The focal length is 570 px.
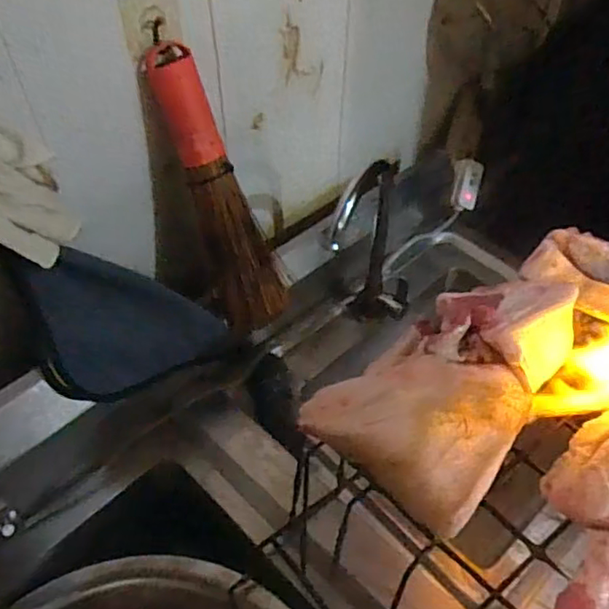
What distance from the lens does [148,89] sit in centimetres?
55.2

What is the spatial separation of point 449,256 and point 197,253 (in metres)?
0.443

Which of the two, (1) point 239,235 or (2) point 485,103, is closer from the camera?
(1) point 239,235

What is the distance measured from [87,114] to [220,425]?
1.225 ft

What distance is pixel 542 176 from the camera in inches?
52.34

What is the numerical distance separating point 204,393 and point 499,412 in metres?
0.393

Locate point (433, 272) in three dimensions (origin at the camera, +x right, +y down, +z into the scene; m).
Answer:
(0.204, -0.051, 0.910)

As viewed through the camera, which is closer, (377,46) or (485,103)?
(377,46)

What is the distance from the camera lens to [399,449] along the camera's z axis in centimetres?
35.3

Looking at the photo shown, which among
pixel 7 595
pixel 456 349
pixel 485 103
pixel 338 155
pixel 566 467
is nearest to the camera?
pixel 566 467

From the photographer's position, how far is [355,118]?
83.4 cm

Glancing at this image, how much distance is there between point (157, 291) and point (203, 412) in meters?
0.168

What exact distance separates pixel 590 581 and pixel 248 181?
588 millimetres

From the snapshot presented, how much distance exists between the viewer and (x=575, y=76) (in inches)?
49.17

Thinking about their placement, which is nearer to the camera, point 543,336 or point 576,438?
point 576,438

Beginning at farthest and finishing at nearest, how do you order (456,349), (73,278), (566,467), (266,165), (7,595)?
1. (266,165)
2. (7,595)
3. (73,278)
4. (456,349)
5. (566,467)

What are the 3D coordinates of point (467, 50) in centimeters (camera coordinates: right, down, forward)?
(24.4, -38.1, 86.2)

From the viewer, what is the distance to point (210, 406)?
0.692 meters

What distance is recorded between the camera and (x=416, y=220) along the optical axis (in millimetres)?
944

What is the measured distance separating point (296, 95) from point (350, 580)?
556 mm

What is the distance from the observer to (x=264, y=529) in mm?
585

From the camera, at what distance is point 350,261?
0.870 metres

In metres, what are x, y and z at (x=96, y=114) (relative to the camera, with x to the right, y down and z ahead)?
(-0.206, -0.188, 0.568)
